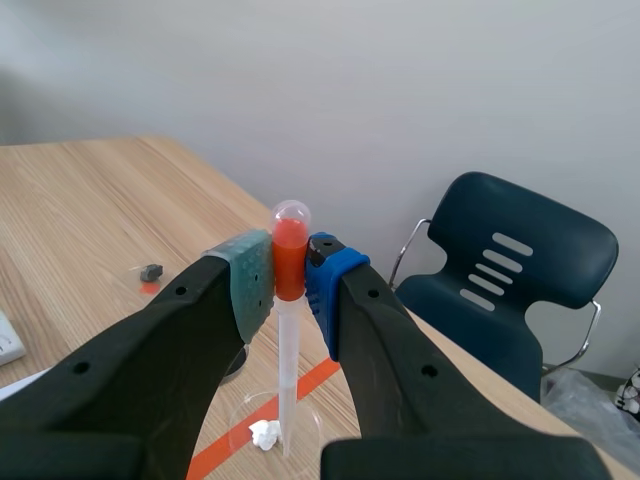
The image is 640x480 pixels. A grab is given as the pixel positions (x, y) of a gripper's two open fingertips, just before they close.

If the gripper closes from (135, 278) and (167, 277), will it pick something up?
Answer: Yes

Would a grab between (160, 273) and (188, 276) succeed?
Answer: No

